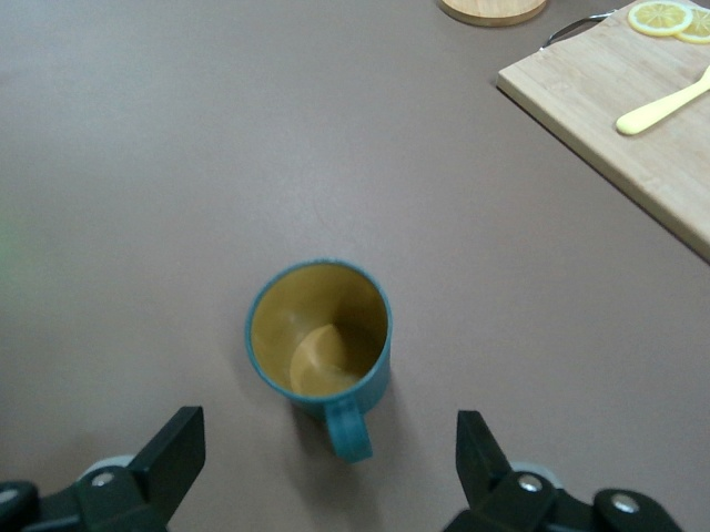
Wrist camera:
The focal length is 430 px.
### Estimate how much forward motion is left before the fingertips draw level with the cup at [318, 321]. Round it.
16 cm

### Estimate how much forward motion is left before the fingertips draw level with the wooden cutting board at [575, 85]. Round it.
28 cm

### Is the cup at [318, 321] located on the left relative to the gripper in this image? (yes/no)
Yes

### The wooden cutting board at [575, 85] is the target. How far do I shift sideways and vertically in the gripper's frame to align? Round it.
Right by 22 cm; up by 22 cm

